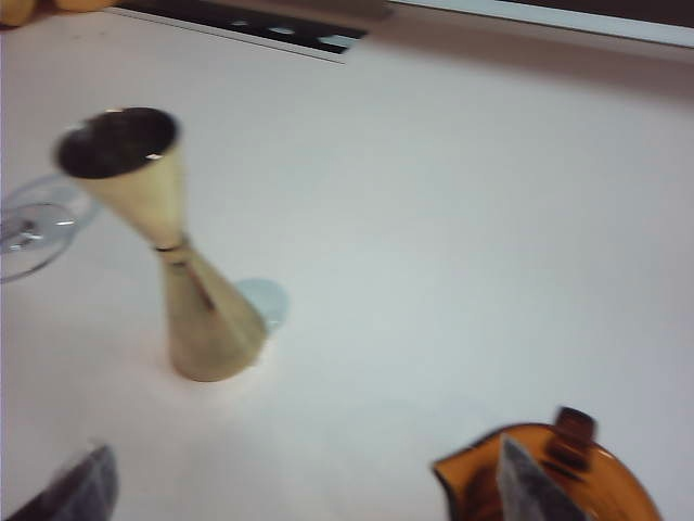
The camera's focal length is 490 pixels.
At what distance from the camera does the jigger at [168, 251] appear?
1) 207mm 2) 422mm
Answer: 1
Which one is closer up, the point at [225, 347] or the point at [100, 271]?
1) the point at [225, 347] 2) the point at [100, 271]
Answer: 1
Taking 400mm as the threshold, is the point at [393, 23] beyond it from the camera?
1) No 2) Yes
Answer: 2
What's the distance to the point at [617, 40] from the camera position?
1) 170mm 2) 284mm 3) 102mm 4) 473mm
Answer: 4
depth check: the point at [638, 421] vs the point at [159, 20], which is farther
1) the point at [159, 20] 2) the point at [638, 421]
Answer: 1
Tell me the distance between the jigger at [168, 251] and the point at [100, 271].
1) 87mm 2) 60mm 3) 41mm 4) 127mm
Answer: 4
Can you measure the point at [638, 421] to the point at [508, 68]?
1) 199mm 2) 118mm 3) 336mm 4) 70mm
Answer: 3
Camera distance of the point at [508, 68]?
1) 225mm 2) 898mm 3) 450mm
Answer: 3
